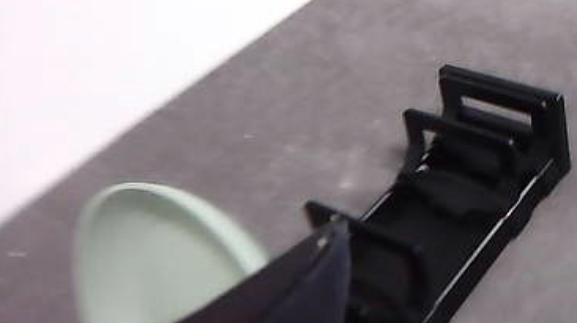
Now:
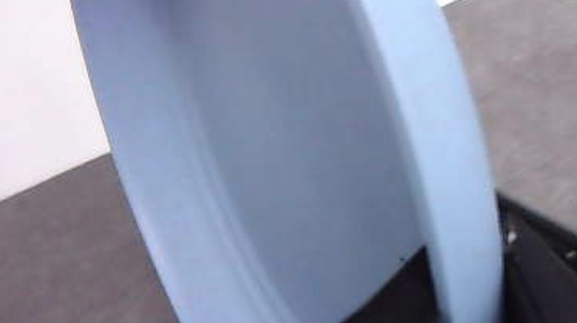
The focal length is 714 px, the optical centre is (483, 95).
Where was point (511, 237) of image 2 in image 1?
on the gripper
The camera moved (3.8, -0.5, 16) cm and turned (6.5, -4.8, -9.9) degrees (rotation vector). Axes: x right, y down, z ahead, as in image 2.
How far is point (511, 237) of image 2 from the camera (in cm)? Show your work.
Match in image 1: it moves with the camera, so can't triangulate
Depth ≈ 12.1 cm
